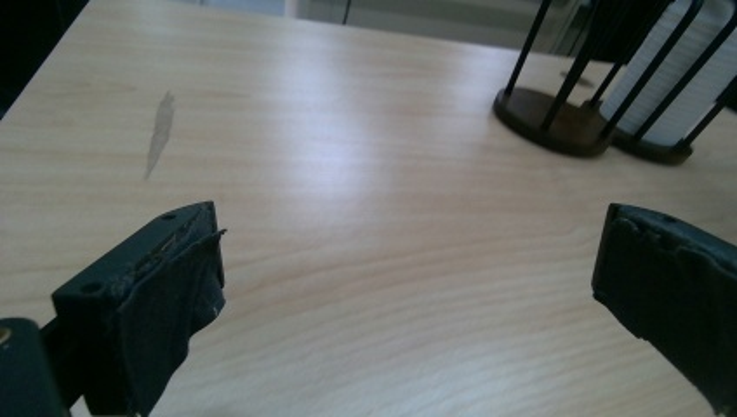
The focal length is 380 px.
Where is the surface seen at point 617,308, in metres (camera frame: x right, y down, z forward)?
(0.056, 0.022, 0.083)

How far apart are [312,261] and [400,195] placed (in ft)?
0.247

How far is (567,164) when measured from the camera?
30.2 centimetres

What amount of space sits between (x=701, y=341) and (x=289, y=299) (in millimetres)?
128

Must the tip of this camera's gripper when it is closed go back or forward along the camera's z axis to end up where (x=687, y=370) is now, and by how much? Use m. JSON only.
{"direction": "back", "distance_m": 0.042}

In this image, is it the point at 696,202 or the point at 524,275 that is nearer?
the point at 524,275

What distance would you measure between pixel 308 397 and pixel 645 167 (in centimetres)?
35.0

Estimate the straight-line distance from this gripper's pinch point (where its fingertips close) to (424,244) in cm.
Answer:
8.9

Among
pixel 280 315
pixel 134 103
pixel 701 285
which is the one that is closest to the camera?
pixel 701 285

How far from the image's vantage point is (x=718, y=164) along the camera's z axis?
37.9 centimetres

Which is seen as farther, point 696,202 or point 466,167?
point 696,202

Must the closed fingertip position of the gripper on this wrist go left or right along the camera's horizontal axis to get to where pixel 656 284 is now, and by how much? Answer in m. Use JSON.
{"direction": "right", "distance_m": 0.047}

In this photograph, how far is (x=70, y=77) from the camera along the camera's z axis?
0.239 m

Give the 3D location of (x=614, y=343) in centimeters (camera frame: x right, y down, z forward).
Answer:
(11.5, 6.3, 17.5)

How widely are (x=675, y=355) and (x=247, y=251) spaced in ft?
0.489

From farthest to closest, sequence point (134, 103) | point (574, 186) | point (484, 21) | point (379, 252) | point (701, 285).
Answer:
1. point (484, 21)
2. point (574, 186)
3. point (134, 103)
4. point (379, 252)
5. point (701, 285)

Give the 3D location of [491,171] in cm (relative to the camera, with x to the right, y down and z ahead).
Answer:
(8.7, -2.7, 26.7)

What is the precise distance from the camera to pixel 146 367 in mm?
60

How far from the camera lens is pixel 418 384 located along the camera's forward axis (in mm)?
140

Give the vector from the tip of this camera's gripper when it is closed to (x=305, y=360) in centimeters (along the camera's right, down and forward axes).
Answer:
(-3.3, 5.3, 2.5)

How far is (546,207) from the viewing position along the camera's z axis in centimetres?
24.8

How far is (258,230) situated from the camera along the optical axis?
17.9 centimetres

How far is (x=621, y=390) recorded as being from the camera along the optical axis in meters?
0.156

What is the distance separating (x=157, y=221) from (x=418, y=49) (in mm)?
423

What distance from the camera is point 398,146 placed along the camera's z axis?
0.865ft

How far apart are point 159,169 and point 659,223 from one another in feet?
0.677

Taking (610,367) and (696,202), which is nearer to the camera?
(610,367)
